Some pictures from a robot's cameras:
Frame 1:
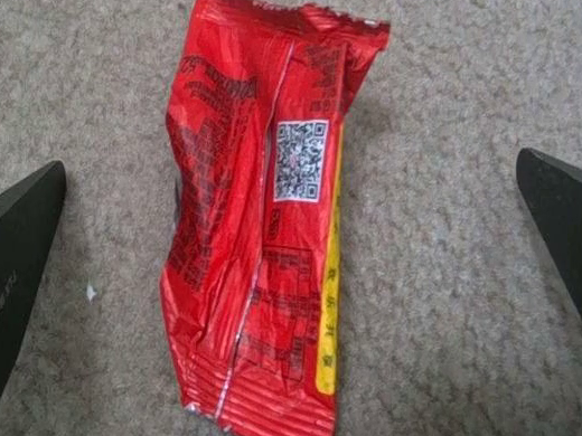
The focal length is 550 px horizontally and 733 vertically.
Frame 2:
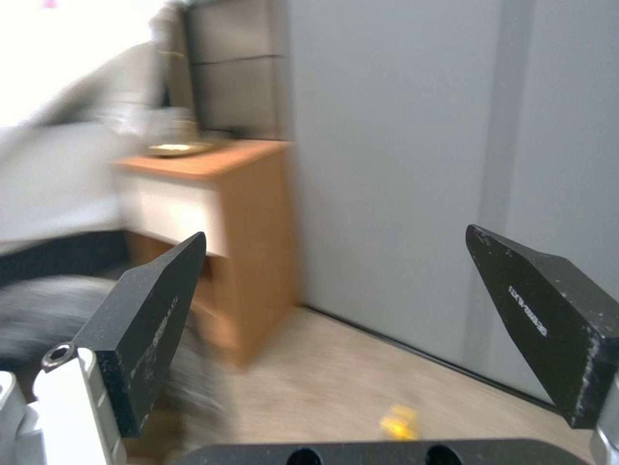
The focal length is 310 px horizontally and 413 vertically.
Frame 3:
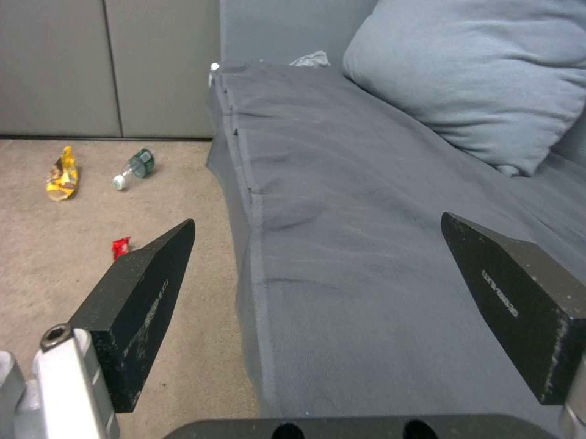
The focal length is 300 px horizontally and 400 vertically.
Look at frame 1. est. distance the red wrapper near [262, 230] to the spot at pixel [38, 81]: 0.068 metres
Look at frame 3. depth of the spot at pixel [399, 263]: 0.274 metres
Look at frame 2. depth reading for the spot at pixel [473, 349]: 0.798 metres
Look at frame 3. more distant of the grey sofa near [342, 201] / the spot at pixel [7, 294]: the spot at pixel [7, 294]
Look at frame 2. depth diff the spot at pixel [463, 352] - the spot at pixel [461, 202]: 0.150 metres
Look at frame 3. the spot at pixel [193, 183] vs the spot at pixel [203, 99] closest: the spot at pixel [193, 183]
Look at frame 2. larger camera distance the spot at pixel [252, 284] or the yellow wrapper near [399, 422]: the spot at pixel [252, 284]
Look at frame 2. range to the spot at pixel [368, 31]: 0.627 metres
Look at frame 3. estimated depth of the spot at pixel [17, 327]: 0.560 metres
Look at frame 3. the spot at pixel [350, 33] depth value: 1.070 metres
